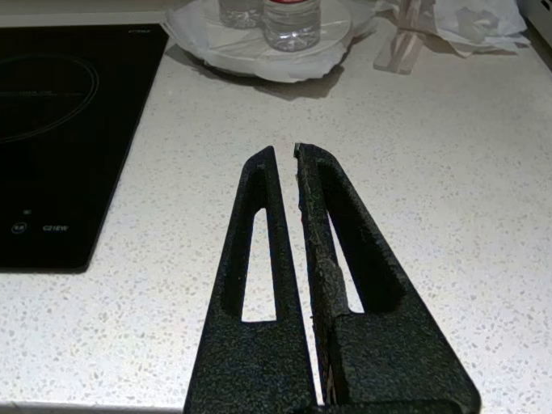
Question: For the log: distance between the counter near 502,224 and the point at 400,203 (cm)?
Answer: Approximately 8.2 centimeters

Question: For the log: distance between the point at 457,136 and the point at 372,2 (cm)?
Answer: Approximately 28.1 centimeters

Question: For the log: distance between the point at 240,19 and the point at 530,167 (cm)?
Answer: Approximately 36.3 centimeters

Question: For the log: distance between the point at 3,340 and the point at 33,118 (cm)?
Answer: Approximately 26.7 centimeters

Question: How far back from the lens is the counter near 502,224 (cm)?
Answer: Approximately 43.2 centimeters

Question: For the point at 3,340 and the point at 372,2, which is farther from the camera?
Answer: The point at 372,2

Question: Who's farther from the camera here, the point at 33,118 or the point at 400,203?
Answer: The point at 33,118

